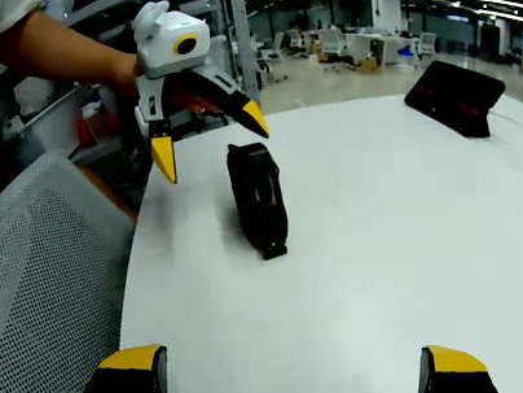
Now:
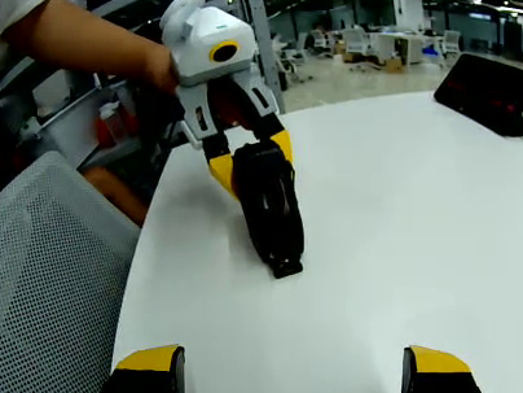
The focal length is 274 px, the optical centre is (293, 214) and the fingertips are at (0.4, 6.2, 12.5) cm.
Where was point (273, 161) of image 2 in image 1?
[262, 160]
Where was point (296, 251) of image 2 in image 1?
[281, 237]
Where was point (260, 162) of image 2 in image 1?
[252, 161]
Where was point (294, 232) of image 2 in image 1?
[280, 220]
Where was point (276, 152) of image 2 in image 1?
[264, 153]
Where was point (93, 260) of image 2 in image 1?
[93, 254]
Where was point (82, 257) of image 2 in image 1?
[82, 252]
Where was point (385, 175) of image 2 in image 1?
[358, 174]
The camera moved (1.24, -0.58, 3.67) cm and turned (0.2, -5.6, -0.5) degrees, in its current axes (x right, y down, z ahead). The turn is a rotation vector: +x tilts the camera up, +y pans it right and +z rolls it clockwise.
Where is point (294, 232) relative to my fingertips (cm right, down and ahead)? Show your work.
Same point in image 1: (280, 220)
Lens distortion: small
Corrected for the turn = (280, 220) rotated by (-0.2, 5.6, 0.5) degrees = (307, 221)
Disparity in x = 307 - 294 = 13 px
Pixels from centre = 307 - 293 = 14 px
Depth = (focal length * move right - pixels from centre * move ahead) / disparity = (274 * 1.24 - 14 * 3.67) / 13 = (339.76 - 51.38) / 13 = 288.38 / 13 = 22.2 cm
Right of the camera = (x - centre x) * depth / focal length = (294 - 293) * 22.2 / 274 = 0.1 cm
Down from the camera = (y - centre y) * depth / focal length = (232 - 214) * 22.2 / 274 = 1.5 cm
From the fingertips = (right, down, depth) - fingertips = (0.1, 1.5, 22.2) - (0.4, 6.2, 12.5) = (-0.3, -4.7, 9.7) cm
Between the fingers? no
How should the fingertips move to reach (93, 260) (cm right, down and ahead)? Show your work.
Same point in image 1: (93, 254)
Lens distortion: significant, but it mostly cancels in the depth
Corrected for the turn = (93, 254) rotated by (-0.2, 5.6, 0.5) degrees = (131, 251)
Disparity in x = 131 - 93 = 38 px
Pixels from centre = 131 - 293 = -162 px
Depth = (focal length * move right - pixels from centre * move ahead) / disparity = (274 * 1.24 - (-162) * 3.67) / 38 = (339.76 - (-594.54)) / 38 = 934.3 / 38 = 24.6 cm
Right of the camera: about -22.4 cm
Down from the camera: about 5.1 cm
From the fingertips = (right, down, depth) - fingertips = (-22.4, 5.1, 24.6) - (0.4, 6.2, 12.5) = (-22.8, -1.1, 12.1) cm
Between the fingers? no
